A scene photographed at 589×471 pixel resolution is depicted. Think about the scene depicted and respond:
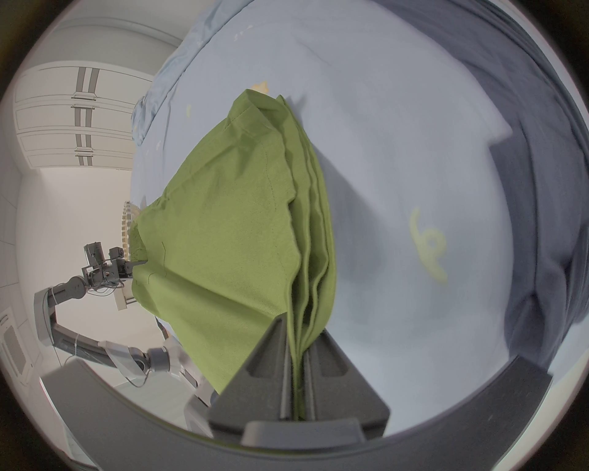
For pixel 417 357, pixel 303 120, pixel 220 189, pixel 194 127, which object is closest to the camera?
pixel 417 357

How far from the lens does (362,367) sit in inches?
4.08

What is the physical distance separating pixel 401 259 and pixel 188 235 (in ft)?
0.821

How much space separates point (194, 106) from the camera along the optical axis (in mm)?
231

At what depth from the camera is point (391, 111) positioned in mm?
83

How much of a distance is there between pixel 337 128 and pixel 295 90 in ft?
0.225

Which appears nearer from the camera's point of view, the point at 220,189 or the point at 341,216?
the point at 341,216

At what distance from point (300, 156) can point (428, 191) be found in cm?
9.3

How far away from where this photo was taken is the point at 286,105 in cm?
12.1

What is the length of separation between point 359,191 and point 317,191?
0.029 m

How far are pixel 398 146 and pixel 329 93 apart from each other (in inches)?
2.96

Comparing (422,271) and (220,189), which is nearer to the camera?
(422,271)

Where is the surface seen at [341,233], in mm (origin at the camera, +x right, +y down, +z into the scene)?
(34, -2, 109)

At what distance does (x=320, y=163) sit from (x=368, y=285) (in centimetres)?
9.7

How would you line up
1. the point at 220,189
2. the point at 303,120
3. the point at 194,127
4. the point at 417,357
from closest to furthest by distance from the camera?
the point at 417,357 → the point at 303,120 → the point at 220,189 → the point at 194,127

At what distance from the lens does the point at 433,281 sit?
7.9 cm

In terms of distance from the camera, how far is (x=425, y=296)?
0.266 ft

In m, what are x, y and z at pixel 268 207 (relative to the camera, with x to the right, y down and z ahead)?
(-0.020, -0.024, 0.127)

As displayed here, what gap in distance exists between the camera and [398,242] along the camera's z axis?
90 millimetres

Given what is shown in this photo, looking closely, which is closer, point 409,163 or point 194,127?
point 409,163

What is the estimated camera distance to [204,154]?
16.2cm

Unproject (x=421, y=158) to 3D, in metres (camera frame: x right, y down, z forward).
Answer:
(0.082, -0.050, 0.078)

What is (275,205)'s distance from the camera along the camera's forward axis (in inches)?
4.82
